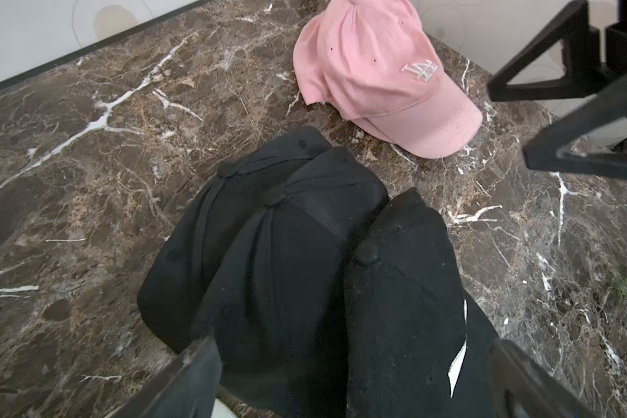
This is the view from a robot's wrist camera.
Prompt: If this photo were rotated 90 degrees clockwise, would the black cap near x=420, y=330 end up nearer the top or bottom?
Response: bottom

Prompt: After flipping this image so top swaps with bottom, is the black cap near x=420, y=330 on the left or right?
Response: right

Prompt: If the pink cap near x=368, y=64 gets picked up only if it is not closer to the camera than the black cap near x=420, y=330, does the pink cap near x=368, y=64 get picked up?
Response: yes

Prompt: For which would a laser rangefinder at the camera measure a longer light flight time: the black cap near x=420, y=330 or the pink cap near x=368, y=64?
Response: the pink cap

Prompt: Suppose a haze effect is added that grows stronger toward the top of the picture; which of the black cap near x=420, y=330 or the pink cap near x=368, y=64 looks hazier?
Response: the pink cap

